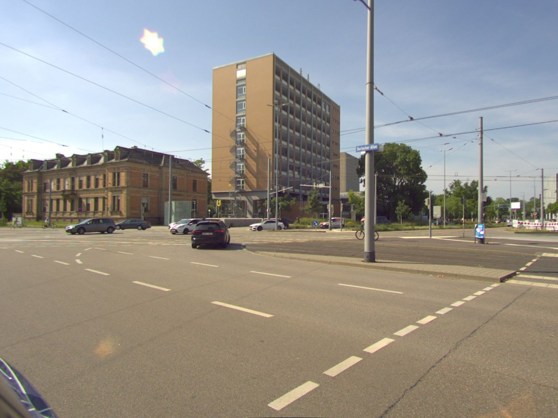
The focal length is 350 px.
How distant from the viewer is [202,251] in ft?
57.2

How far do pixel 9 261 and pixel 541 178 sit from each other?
159ft

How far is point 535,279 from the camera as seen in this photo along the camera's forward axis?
8.69 meters

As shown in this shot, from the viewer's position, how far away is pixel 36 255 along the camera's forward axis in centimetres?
1507

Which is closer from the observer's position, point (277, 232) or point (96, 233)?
point (96, 233)

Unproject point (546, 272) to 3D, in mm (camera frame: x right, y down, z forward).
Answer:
(8435, 1939, 10662)

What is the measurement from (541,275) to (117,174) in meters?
64.0

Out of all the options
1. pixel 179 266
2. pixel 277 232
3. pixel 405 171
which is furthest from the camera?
pixel 405 171

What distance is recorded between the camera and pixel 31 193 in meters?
77.9

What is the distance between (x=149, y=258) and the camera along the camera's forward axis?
13.6 m

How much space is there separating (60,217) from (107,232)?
47499mm

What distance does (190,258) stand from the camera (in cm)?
1410

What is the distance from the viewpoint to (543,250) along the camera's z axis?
16.4 m

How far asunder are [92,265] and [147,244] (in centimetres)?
1161

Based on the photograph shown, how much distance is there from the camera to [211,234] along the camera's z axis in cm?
1699

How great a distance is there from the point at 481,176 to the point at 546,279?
1421 centimetres

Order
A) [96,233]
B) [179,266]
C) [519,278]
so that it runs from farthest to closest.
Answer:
[96,233] → [179,266] → [519,278]

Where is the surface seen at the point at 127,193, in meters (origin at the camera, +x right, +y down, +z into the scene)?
(-26.06, -2.66, 61.12)

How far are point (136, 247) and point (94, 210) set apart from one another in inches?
2120

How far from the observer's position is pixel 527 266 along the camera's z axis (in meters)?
11.8

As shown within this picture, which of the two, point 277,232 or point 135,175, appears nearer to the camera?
point 277,232

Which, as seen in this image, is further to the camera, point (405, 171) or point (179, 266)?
point (405, 171)

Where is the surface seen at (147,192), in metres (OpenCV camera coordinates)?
(-23.90, -2.98, 64.51)
